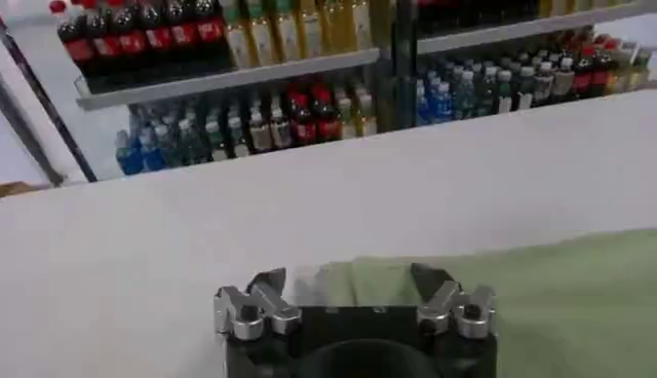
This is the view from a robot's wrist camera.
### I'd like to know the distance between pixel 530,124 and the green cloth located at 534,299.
approx. 25.2 centimetres

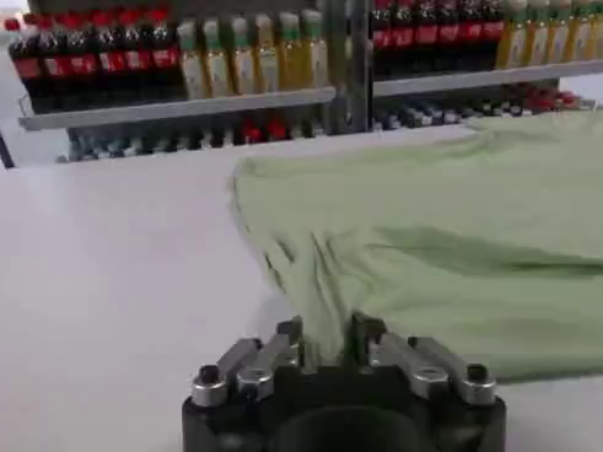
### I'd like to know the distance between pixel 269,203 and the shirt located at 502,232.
approx. 20.1 centimetres

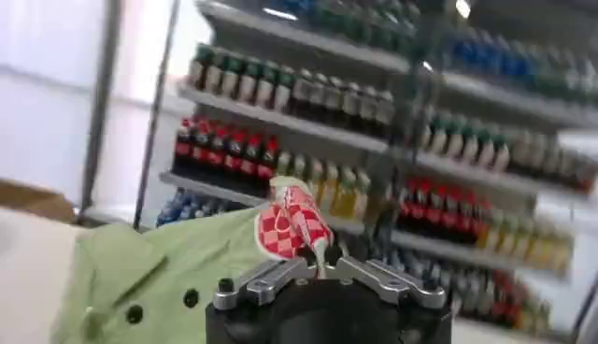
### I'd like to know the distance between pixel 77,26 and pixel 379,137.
approx. 180.7 centimetres

